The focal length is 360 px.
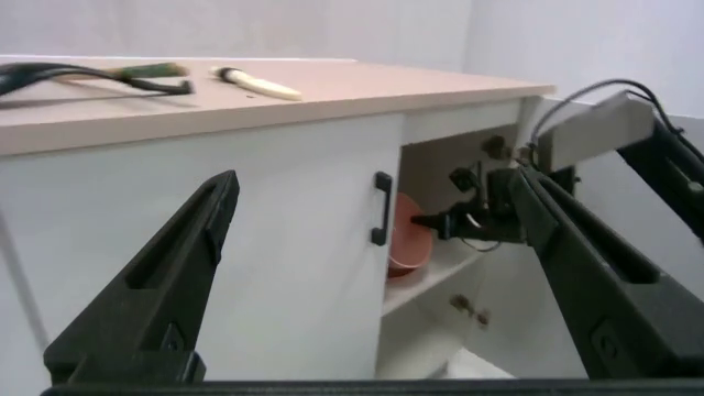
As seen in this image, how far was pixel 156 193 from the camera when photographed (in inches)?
10.89

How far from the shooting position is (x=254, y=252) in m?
0.359

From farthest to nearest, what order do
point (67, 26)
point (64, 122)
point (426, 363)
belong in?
point (426, 363) > point (67, 26) > point (64, 122)

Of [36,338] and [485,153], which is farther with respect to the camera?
[485,153]

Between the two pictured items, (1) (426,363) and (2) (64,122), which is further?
(1) (426,363)

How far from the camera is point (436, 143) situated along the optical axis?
0.859 m

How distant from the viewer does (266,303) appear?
39.2 cm

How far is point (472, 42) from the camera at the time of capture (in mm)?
1230

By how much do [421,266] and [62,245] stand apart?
57.9cm

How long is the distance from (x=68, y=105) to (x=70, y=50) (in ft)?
1.794

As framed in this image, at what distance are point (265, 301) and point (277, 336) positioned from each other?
56 millimetres

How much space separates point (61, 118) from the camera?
0.224 m

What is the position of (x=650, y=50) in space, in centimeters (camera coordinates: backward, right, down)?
(-86.2, 72.3, -37.0)

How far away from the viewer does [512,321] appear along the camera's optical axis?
0.832 metres

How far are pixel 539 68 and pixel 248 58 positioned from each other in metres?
0.814

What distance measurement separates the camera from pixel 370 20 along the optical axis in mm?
1110

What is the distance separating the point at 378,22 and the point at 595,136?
864 millimetres

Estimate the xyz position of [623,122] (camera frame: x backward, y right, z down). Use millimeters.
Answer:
(-444, 338, -100)

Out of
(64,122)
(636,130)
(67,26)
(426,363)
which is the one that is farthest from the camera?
(426,363)

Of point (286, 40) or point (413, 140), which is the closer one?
point (413, 140)

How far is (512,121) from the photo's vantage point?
2.227 feet

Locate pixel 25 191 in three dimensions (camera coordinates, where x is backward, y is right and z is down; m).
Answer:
(-0.223, -0.204, -0.007)

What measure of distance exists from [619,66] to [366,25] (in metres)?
0.689
